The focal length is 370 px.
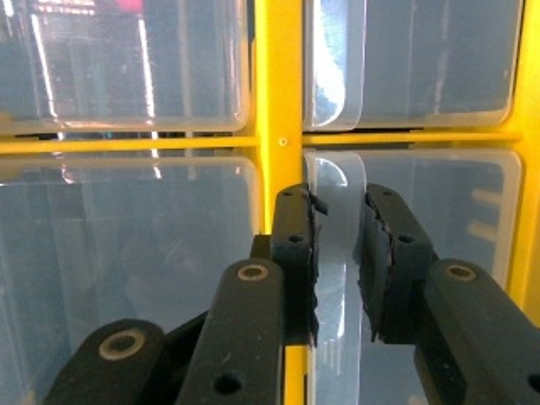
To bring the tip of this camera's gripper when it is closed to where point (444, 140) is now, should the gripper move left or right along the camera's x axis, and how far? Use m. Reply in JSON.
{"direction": "right", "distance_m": 0.038}

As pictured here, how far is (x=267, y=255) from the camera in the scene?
3.19 inches

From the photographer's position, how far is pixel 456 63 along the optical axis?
116 mm

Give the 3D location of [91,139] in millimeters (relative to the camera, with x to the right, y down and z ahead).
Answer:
(-40, -14, 87)

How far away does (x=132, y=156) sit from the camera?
89 mm

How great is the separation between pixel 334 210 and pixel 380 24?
59 millimetres

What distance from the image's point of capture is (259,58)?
101mm

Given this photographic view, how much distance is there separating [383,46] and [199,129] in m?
0.061

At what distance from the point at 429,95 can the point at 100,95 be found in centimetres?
9.5

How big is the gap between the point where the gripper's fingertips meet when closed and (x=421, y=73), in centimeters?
5.7

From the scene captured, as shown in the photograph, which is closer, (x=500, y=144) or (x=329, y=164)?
(x=329, y=164)

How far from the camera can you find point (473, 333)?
0.171ft

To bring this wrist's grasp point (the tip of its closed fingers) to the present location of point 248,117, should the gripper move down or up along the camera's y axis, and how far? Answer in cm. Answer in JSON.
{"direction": "up", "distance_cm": 3.1}

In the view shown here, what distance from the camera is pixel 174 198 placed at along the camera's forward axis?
0.092 metres

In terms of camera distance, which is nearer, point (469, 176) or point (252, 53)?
point (252, 53)

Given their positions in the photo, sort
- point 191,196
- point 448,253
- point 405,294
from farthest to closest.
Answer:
point 448,253 → point 191,196 → point 405,294

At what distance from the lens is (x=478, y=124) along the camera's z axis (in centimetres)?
12.2

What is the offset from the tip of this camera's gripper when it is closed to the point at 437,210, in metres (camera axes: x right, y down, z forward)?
(0.034, -0.005, 0.000)

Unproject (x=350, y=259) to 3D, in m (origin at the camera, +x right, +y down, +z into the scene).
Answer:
(0.020, 0.014, 0.091)

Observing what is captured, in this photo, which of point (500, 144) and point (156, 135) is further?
point (500, 144)

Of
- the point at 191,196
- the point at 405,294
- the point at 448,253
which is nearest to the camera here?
the point at 405,294

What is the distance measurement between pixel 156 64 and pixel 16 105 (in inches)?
1.21

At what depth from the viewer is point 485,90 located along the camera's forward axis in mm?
120

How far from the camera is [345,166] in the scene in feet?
0.285

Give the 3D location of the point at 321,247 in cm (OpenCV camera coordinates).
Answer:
(1.3, 1.1, 9.0)
